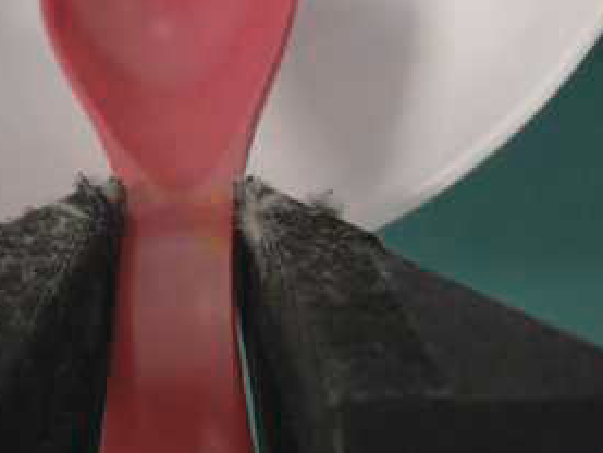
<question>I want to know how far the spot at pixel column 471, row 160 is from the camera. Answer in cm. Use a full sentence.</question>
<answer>Along the camera's viewing axis, the spot at pixel column 471, row 160 is 18.3 centimeters out.</answer>
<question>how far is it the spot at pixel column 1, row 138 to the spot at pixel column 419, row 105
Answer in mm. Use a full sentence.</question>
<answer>The spot at pixel column 1, row 138 and the spot at pixel column 419, row 105 sit about 63 millimeters from each other.</answer>
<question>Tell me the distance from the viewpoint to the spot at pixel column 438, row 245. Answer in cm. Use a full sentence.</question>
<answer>Seen from the camera, the spot at pixel column 438, row 245 lies at a depth of 24.9 centimeters.</answer>
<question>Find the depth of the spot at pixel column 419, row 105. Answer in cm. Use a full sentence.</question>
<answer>Measured from the camera, the spot at pixel column 419, row 105 is 19.8 centimeters away.</answer>
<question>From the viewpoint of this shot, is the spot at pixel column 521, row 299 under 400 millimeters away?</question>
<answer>yep</answer>
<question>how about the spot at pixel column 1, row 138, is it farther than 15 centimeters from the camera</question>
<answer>yep</answer>
